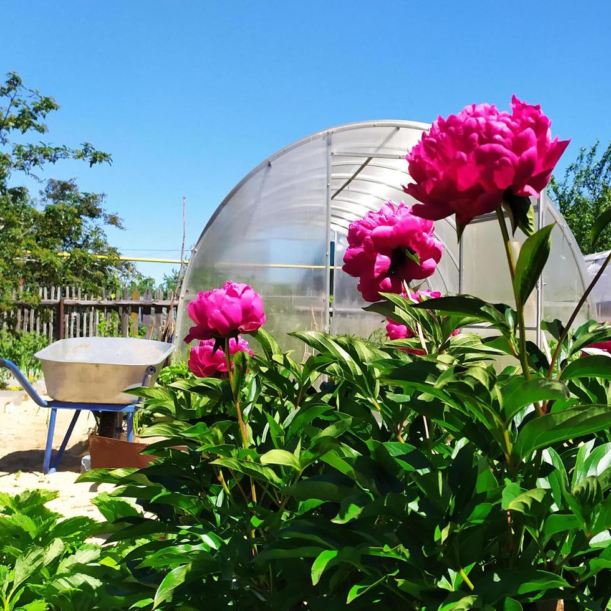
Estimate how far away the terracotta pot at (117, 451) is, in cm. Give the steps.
Edge pixels: (90, 458), (153, 457)
Physical size: about 30.4 cm
Apparent size = sqrt((153 - 90)^2 + (458 - 457)^2) = 63 px
Focal length: about 660 px
Depth = focal length * physical size / apparent size = 660 * 30.4 / 63 = 318.5 cm
